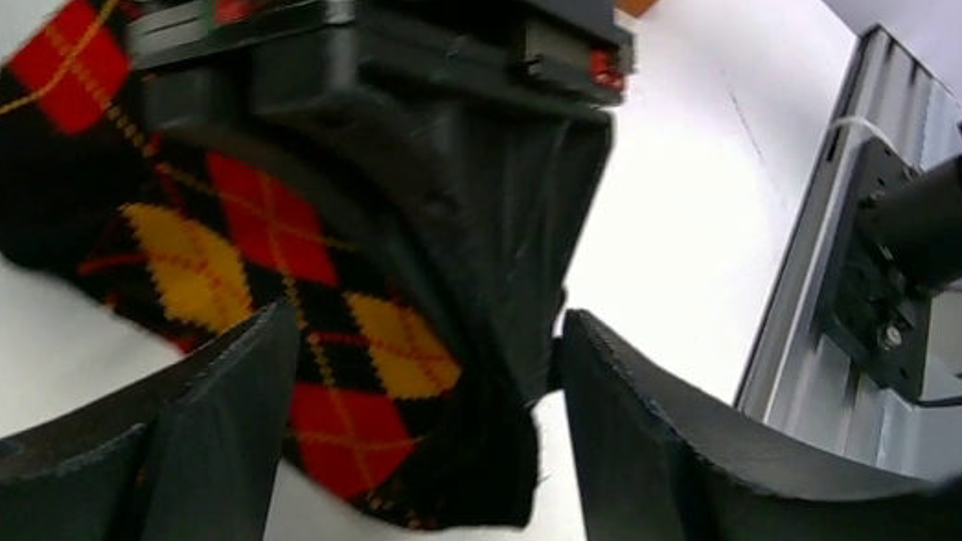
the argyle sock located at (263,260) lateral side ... left
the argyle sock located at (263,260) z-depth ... 226 mm
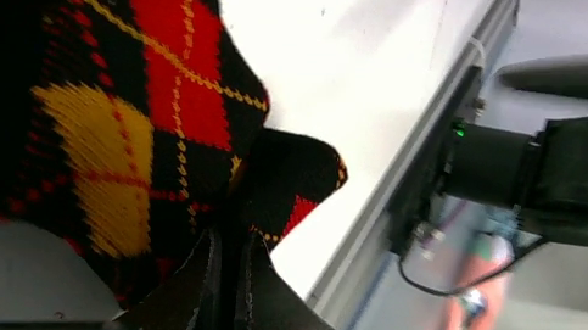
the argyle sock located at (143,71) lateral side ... left
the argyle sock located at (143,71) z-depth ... 112 mm
